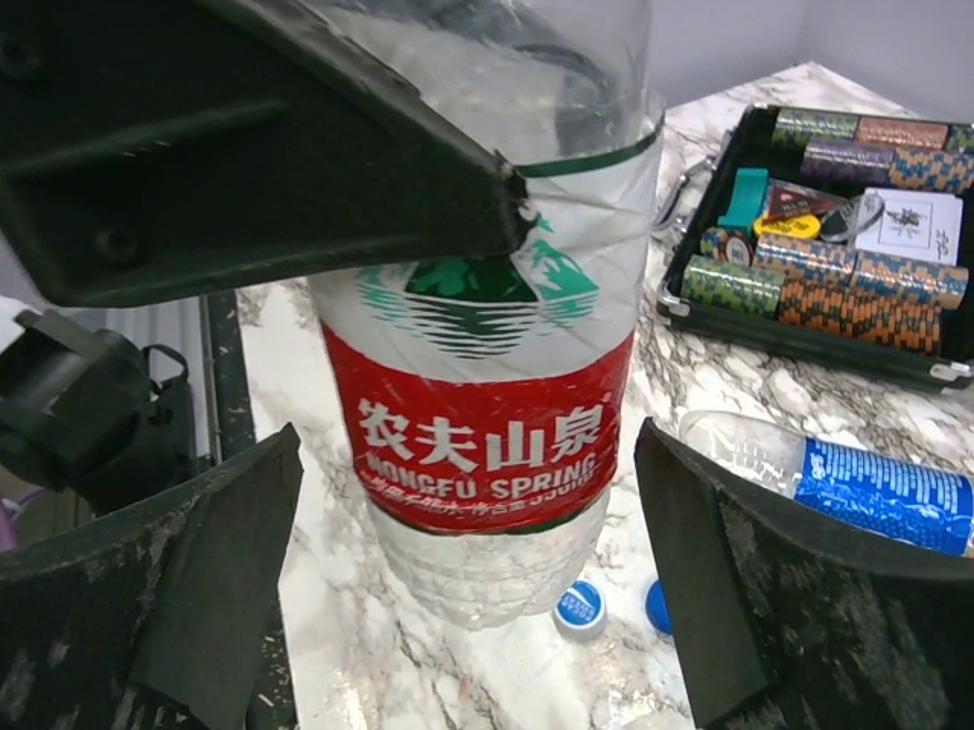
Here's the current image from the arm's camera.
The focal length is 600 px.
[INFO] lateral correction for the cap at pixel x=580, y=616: right by 5 centimeters
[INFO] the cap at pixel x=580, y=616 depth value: 32 centimeters
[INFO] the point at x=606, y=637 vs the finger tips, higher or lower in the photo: lower
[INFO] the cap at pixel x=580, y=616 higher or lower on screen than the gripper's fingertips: lower
